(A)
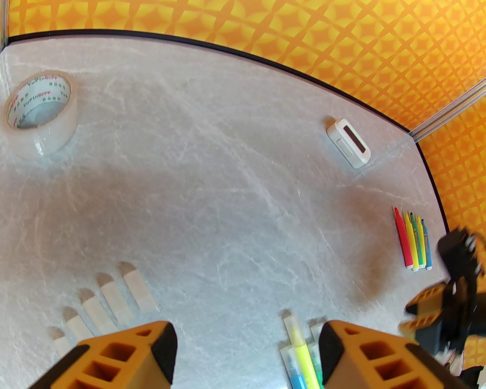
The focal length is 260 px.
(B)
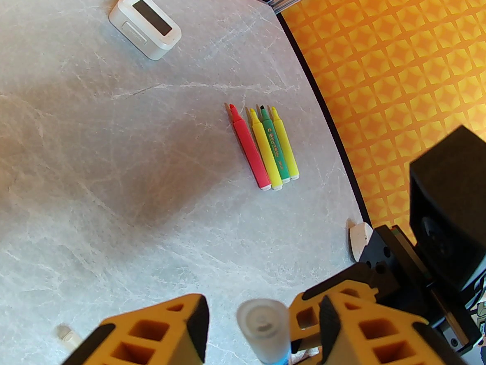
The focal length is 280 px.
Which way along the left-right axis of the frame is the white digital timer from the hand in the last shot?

Left

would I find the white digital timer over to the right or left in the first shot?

Right

